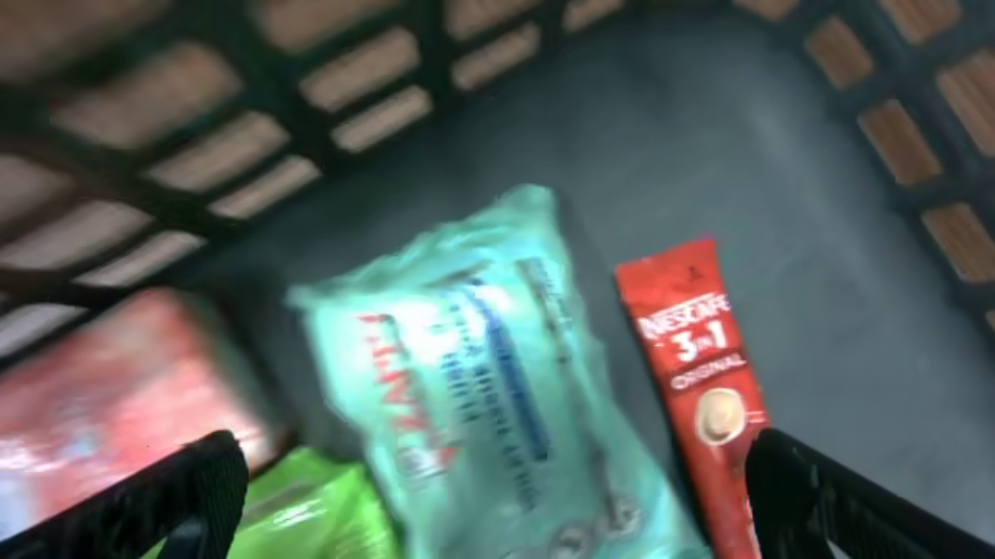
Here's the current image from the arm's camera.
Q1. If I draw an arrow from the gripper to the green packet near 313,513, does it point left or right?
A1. Left.

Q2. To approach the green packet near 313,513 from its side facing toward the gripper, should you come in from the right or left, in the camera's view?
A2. Right.

